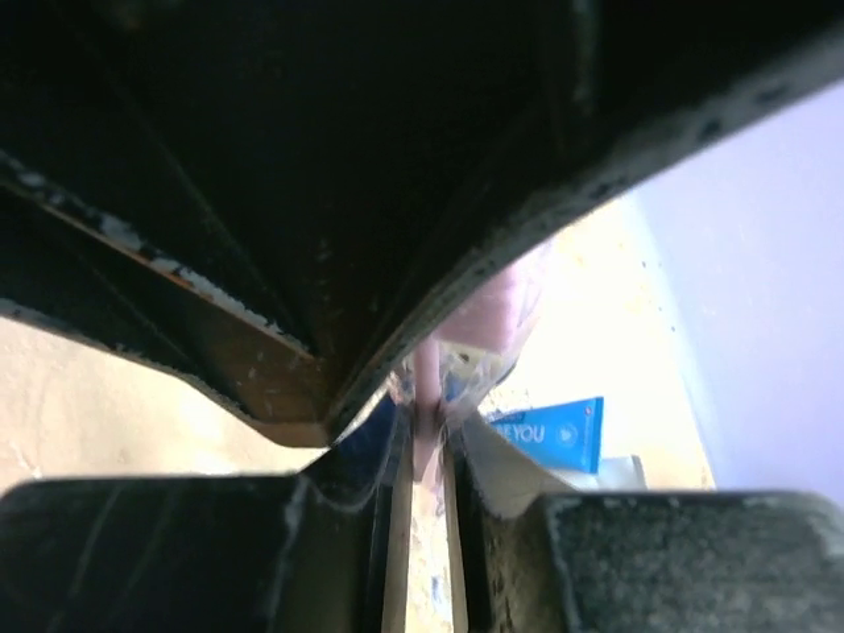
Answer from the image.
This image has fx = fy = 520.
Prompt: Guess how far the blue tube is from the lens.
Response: Looking through the camera, the blue tube is about 0.314 metres away.

